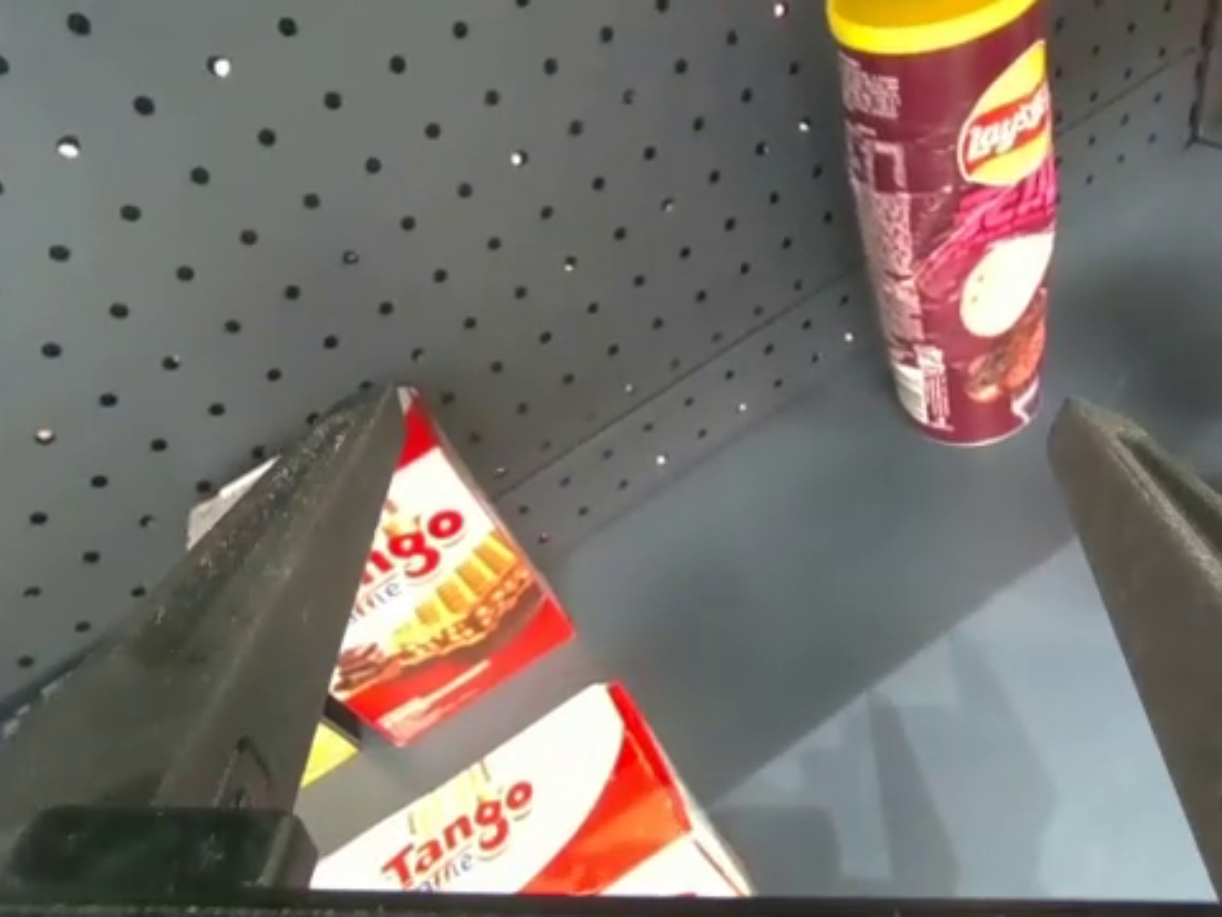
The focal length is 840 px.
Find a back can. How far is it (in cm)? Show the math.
Pixel: (953, 217)
Opposite edges: (861, 224), (1054, 216)
Apparent size = √((1054 - 861)² + (224 - 216)²) = 193 px
Real size ≈ 7.5 cm
Depth = focal length × real size / apparent size = 840 × 7.5 / 193 = 32.6 cm
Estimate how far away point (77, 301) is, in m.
0.270
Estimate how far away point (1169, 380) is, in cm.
39.4
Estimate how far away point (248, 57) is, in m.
0.258
